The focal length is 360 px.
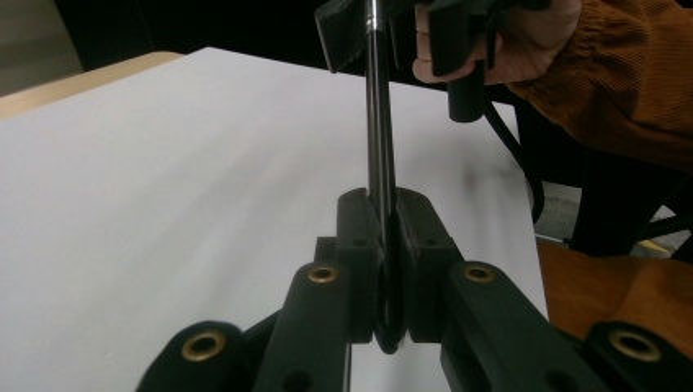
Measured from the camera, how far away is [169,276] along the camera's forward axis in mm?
215

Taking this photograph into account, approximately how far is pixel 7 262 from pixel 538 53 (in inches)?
14.77

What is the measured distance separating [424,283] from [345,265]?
1.7 cm

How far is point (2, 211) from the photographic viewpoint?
0.24 metres

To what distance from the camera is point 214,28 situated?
113.8 centimetres

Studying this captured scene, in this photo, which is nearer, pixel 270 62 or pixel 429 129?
pixel 429 129

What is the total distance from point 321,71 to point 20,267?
17.35 inches

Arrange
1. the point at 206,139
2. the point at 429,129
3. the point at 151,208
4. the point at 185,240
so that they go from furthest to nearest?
the point at 429,129
the point at 206,139
the point at 151,208
the point at 185,240

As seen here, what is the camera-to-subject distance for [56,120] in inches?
13.83

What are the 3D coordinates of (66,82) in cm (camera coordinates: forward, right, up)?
(47.1, -37.7, 15.3)

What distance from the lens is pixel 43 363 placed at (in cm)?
16.7

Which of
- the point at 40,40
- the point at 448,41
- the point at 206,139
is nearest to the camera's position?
the point at 448,41

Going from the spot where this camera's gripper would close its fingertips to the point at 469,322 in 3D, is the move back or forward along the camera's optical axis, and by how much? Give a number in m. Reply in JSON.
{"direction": "back", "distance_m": 0.054}

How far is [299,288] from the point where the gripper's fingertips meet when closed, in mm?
52

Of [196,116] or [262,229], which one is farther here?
[196,116]

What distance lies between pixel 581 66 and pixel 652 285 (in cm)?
18.9

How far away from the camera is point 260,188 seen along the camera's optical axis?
296 mm

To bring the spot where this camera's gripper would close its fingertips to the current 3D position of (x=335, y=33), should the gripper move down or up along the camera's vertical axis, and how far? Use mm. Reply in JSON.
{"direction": "up", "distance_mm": 72}

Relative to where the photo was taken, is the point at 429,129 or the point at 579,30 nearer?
the point at 579,30

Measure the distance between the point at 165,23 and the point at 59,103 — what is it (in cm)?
101.5

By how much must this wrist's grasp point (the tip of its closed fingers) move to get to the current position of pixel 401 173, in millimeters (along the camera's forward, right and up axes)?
(222, 41, 28)

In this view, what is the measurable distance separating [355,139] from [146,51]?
4.210 ft

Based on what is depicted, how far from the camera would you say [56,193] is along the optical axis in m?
0.27

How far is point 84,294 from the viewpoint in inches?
7.82

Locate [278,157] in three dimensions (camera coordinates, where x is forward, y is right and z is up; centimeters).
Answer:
(33.6, -6.5, 3.7)

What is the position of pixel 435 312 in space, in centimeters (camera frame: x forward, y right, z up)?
(7.8, 2.0, -2.6)

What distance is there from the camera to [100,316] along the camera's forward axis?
189mm
